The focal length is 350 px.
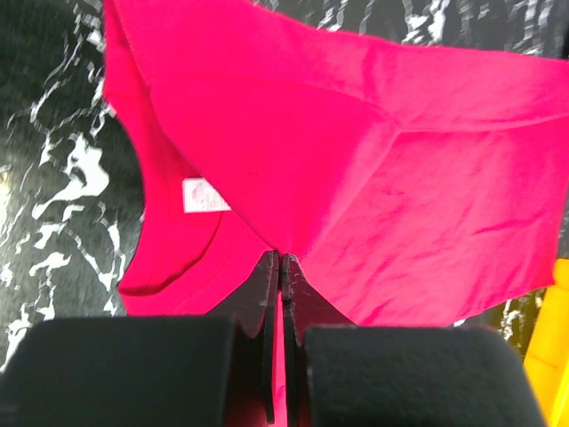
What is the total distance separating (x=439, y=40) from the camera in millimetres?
372

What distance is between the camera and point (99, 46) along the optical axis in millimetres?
220

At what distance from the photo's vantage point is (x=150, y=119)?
0.789 feet

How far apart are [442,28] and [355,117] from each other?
17.7 centimetres

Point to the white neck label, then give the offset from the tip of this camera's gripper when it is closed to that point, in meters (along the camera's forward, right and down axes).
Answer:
(204,196), offset (0.116, -0.060, -0.035)

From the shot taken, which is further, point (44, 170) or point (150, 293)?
point (150, 293)

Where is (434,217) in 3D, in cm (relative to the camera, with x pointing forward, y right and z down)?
(40.6, 17.5, 0.1)

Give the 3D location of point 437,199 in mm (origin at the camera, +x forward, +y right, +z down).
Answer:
(405, 178, -20)

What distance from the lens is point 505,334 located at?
1.779 feet

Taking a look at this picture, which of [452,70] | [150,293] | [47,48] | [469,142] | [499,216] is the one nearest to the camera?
[47,48]

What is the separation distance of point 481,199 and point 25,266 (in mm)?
481

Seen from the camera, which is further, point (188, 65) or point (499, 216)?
point (499, 216)

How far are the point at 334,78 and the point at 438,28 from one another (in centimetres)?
16.0

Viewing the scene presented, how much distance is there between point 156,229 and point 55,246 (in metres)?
0.06

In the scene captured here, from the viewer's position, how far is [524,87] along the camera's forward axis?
0.45 meters

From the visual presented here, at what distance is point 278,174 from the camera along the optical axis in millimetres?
260

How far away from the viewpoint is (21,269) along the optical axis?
0.712ft

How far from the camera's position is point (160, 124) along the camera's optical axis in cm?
23.9
